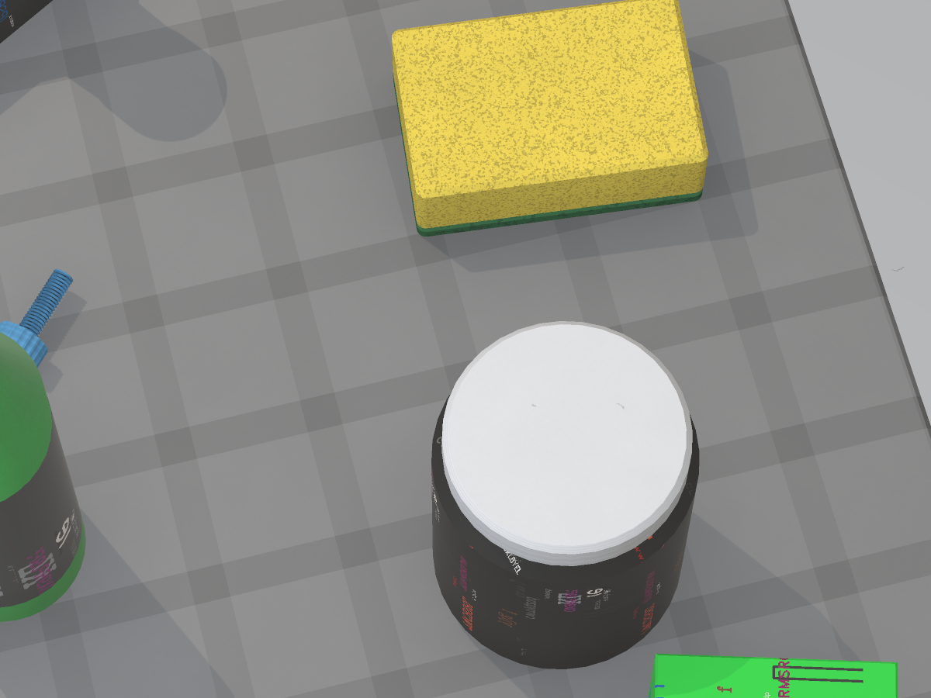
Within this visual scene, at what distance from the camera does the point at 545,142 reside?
3.902 ft

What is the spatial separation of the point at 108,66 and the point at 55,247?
0.074 metres

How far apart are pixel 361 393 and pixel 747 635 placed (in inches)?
6.25

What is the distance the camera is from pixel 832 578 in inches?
45.81

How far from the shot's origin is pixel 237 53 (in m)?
1.242

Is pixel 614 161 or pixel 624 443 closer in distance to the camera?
pixel 624 443

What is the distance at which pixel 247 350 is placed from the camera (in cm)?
119.6

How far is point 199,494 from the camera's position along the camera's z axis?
1.175 m

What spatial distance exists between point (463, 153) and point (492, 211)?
2.6 cm

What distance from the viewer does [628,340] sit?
42.31 inches

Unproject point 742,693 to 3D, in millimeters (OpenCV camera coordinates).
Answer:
(88, 109, 1083)

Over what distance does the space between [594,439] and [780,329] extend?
0.522 feet

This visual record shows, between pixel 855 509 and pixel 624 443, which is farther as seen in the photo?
pixel 855 509

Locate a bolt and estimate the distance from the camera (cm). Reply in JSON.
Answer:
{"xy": [38, 316], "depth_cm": 118.7}

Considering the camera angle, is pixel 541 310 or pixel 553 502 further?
pixel 541 310

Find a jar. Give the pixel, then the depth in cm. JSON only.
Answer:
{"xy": [562, 494], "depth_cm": 105.4}

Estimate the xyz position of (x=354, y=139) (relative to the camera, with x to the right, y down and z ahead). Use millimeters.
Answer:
(-40, -76, 1228)

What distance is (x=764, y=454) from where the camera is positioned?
1.181 metres

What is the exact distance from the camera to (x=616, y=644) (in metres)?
1.133
